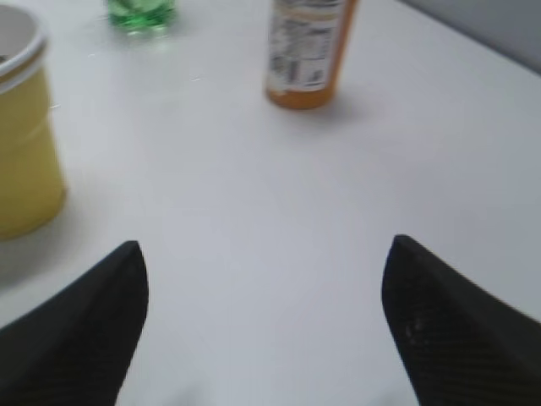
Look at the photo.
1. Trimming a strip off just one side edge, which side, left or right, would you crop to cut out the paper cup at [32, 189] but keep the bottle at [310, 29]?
Left
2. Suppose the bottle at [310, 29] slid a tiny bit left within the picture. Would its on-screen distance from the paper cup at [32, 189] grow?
No
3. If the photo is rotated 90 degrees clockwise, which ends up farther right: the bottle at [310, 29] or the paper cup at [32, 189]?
The bottle
